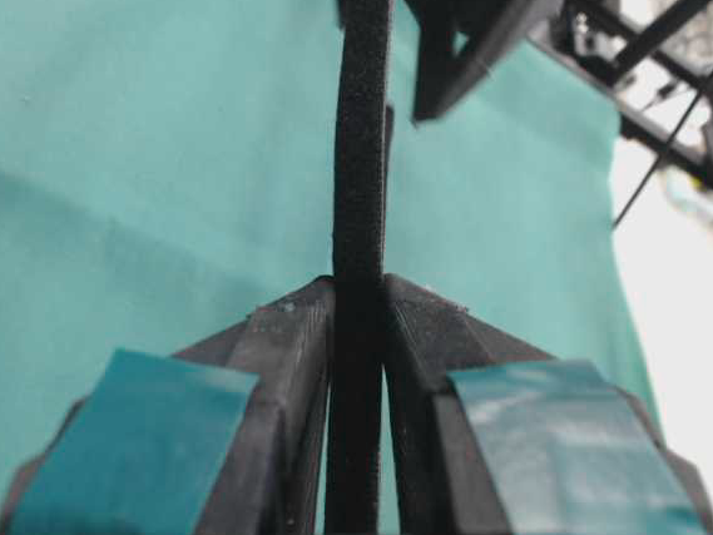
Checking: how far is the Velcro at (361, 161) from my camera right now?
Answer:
5.8 inches
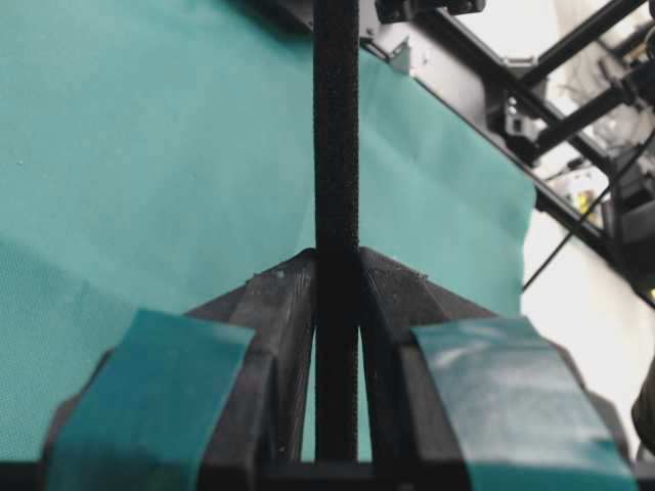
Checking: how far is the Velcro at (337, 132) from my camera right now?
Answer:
5.6 inches
